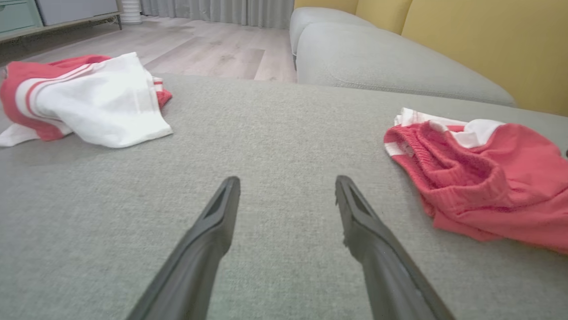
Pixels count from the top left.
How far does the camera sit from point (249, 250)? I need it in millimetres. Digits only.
158
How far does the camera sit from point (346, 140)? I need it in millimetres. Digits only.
260
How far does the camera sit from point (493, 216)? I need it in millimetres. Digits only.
159
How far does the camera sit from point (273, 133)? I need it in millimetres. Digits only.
262
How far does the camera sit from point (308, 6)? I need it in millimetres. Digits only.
2505
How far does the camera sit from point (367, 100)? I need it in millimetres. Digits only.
369
